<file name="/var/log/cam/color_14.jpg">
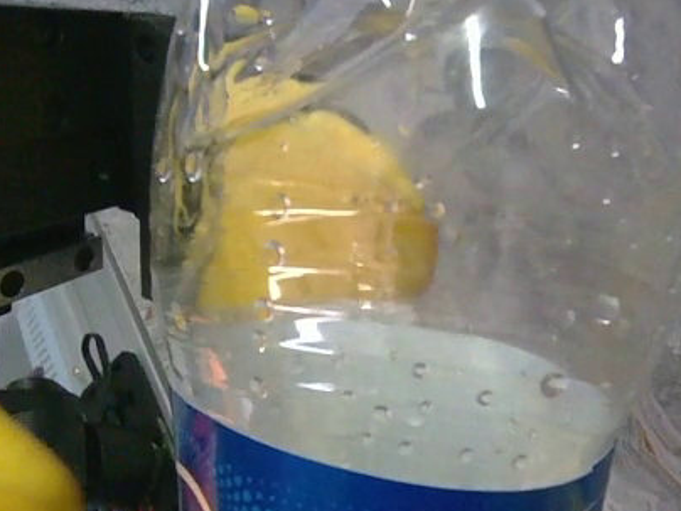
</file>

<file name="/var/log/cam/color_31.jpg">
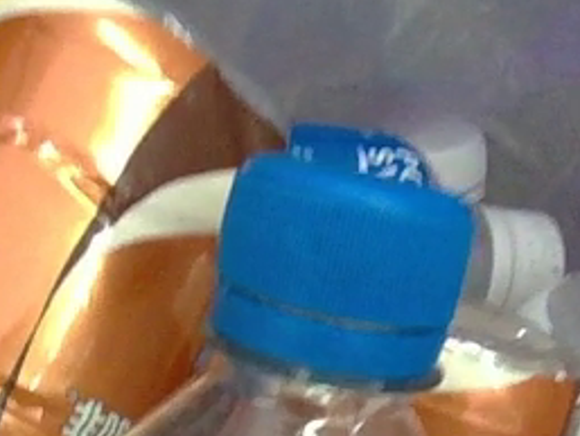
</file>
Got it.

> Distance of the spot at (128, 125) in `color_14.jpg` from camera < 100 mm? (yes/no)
No
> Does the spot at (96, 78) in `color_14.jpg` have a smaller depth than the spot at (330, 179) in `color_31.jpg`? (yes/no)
No
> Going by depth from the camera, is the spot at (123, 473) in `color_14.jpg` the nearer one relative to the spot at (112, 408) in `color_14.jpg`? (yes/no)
Yes
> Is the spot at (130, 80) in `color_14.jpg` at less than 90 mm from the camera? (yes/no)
No
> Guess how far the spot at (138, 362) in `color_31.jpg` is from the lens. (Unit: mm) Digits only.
125
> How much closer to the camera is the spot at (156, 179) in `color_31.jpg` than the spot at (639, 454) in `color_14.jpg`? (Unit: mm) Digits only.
208
